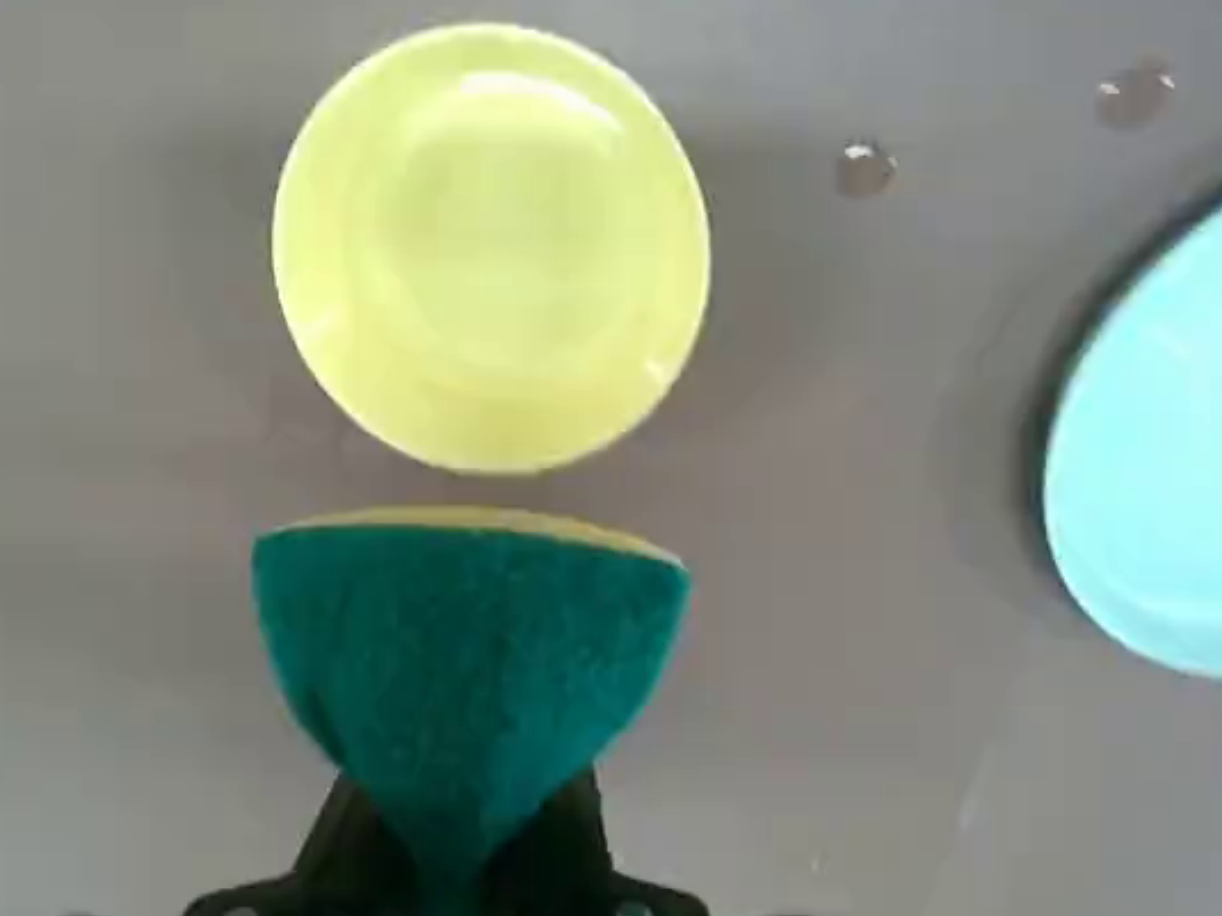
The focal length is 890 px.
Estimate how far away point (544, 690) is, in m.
0.12
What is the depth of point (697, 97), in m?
0.26
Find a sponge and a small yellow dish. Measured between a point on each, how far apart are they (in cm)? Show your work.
Sponge: pixel (462, 649), depth ≈ 12.1 cm
Small yellow dish: pixel (494, 231), depth ≈ 27.4 cm
Offset across the image ≈ 10.9 cm
Depth offset = 27.4 − 12.1 = 15.3 cm
Total distance = √(offset across the image² + depth offset²) = √(10.9² + 15.3²) = 18.8 cm
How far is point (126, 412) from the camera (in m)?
0.32
